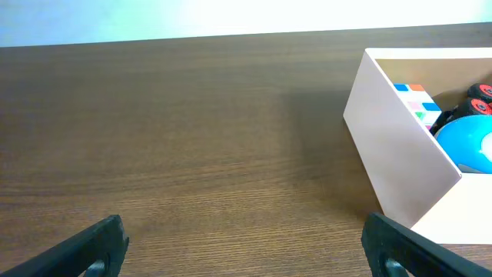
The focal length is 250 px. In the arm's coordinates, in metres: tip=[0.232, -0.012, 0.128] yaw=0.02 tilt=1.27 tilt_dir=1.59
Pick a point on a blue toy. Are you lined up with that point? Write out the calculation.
Blue toy: pixel (469, 146)
Where the gripper would land, going straight down: below the picture
Offset right in the picture ≈ 0.159 m
Offset up in the picture ≈ 0.079 m
Picture right, in the arm's axes = (cos(yaw), sin(yaw)) = (cos(0.02), sin(0.02)) = (1.000, 0.020)
Picture up, in the arm's axes = (-sin(yaw), cos(yaw)) = (-0.020, 1.000)
Move = offset right × picture right + offset up × picture up = 0.159 × (1.000, 0.020) + 0.079 × (-0.020, 1.000) = (0.157, 0.082) m
Goal = tip + move = (0.232, -0.012) + (0.157, 0.082) = (0.389, 0.070) m
Length of the move = √(0.157² + 0.082²) = 0.177 m
Lined up (within 0.02 m)? 0.177 ≥ 0.02, so no
